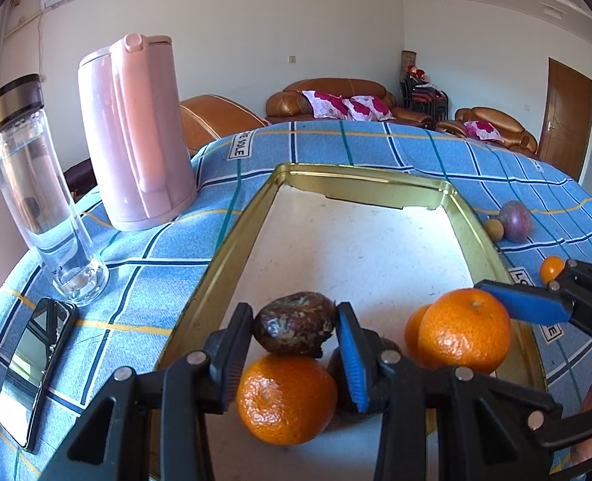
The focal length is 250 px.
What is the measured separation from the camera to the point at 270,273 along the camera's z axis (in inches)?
7.70

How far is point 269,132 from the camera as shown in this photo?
35.7cm

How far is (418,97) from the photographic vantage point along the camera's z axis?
10.006ft

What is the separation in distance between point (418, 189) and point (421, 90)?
3.946 meters

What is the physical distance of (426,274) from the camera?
0.193m

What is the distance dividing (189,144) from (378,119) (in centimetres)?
208.4

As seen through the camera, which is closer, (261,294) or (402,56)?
(261,294)

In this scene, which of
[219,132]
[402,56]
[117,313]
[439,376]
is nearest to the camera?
[439,376]

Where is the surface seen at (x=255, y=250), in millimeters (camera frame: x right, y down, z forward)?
(-34, 9, 212)

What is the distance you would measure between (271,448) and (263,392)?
0.042 m

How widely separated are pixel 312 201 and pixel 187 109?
1173mm

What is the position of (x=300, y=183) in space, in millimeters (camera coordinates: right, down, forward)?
(6, -64, 278)

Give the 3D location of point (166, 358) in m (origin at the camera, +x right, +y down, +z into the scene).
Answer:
(-0.060, 0.054, 0.096)

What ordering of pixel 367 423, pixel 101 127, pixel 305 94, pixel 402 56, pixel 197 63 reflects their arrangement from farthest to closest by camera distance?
pixel 402 56 → pixel 305 94 → pixel 197 63 → pixel 101 127 → pixel 367 423

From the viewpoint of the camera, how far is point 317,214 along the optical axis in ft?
0.847

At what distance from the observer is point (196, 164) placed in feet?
1.225

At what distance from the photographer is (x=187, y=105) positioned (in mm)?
1101

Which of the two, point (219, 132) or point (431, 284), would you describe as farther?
point (219, 132)

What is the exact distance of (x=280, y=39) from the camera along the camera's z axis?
6.786ft

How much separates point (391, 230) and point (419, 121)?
3298 mm

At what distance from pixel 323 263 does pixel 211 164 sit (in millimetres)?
250

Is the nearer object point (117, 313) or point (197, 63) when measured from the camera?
point (117, 313)

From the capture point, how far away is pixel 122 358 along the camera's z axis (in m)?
0.136
